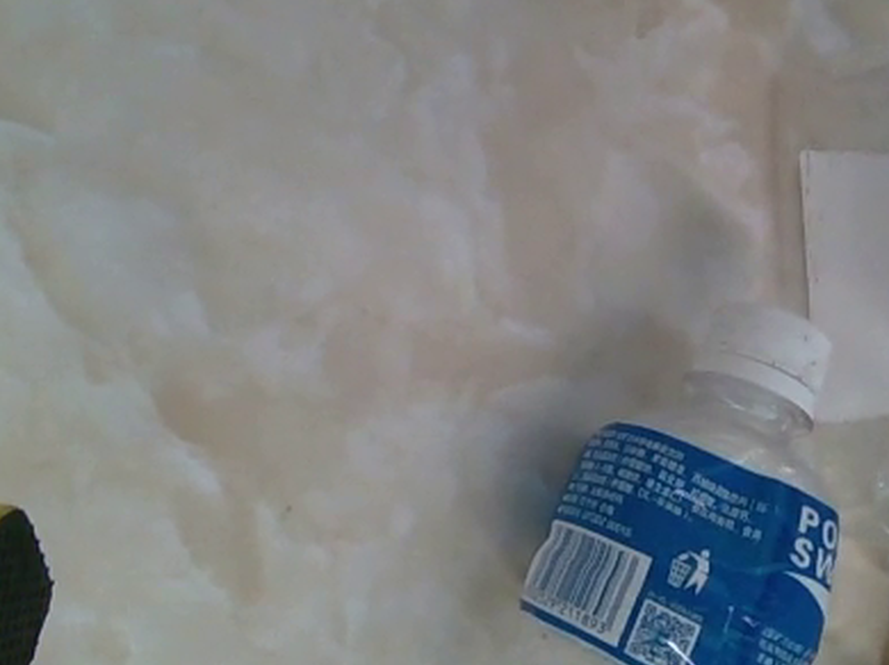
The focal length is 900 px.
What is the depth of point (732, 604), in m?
0.177
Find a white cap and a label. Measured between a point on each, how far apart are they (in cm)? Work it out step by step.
White cap: at (767, 347), depth ≈ 21.1 cm
Label: at (684, 563), depth ≈ 17.9 cm
Gap in the image plane ≈ 4.8 cm
Depth gap = 21.1 - 17.9 = 3.2 cm
Total distance = sqrt(gap in the image plane^2 + depth gap^2) = sqrt(4.8^2 + 3.2^2) = 5.8 cm
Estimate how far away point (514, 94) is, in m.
0.236
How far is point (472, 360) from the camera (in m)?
0.223
